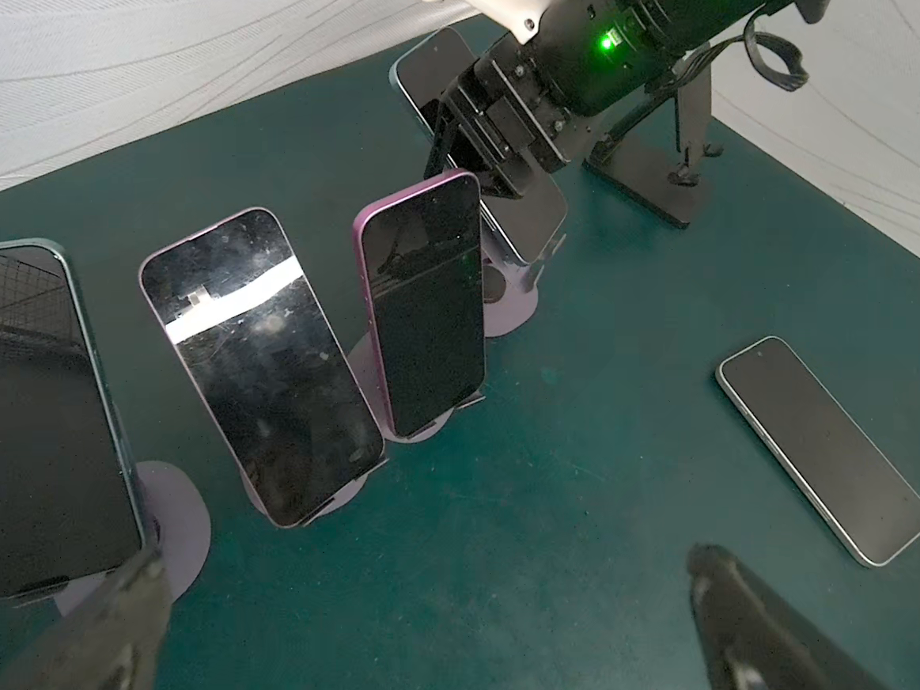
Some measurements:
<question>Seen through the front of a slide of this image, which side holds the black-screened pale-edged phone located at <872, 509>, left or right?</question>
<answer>right</answer>
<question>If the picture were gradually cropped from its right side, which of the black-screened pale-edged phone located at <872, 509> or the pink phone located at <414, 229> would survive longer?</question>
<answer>the pink phone</answer>
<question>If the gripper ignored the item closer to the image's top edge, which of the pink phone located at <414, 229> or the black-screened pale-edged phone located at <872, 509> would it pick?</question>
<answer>the black-screened pale-edged phone</answer>
